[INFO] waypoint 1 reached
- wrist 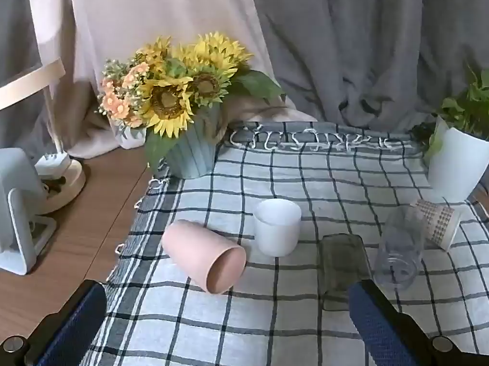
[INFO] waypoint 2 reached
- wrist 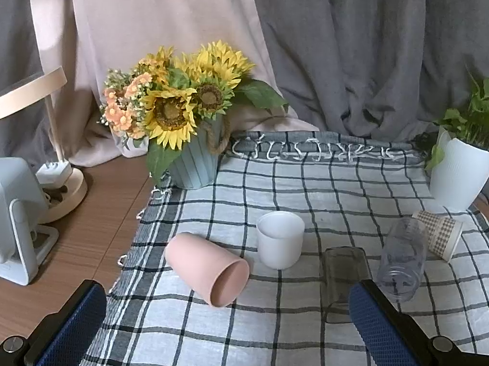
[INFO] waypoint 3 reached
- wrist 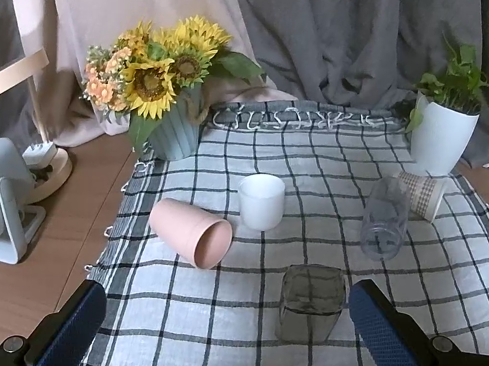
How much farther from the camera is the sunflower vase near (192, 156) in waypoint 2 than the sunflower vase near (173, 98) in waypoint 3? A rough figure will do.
12 cm.
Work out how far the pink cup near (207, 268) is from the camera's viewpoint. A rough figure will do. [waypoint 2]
35 cm.
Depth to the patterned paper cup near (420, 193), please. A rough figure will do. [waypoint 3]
40 cm.
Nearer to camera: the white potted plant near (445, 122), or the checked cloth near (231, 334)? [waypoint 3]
The checked cloth.
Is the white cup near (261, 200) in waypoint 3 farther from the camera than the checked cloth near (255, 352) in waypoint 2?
Yes.
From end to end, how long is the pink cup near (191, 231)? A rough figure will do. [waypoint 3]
12 cm.
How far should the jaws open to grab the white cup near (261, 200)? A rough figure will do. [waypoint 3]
6 cm.
